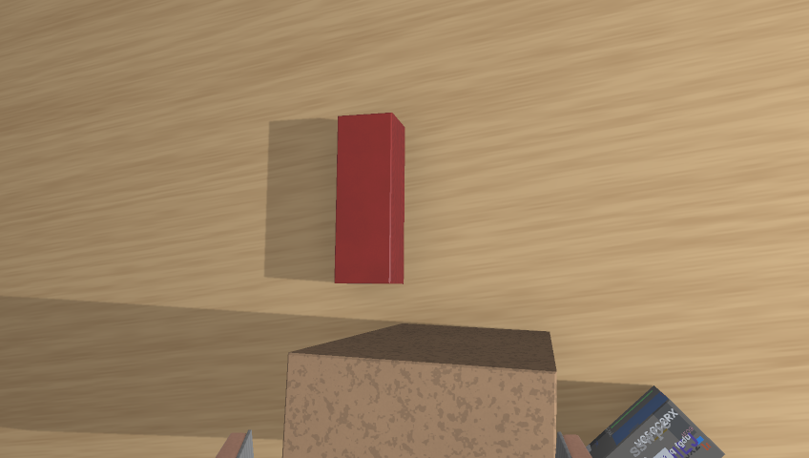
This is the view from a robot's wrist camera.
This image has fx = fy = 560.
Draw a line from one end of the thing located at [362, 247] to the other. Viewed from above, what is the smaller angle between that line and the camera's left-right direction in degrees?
90
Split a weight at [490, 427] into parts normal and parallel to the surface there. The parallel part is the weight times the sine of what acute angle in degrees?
0
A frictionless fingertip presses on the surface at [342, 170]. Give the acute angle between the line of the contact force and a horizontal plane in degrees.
90
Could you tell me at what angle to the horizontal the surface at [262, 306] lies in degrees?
0
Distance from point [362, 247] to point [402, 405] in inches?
7
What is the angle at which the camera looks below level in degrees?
75
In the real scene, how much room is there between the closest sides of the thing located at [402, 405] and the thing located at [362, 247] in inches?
1
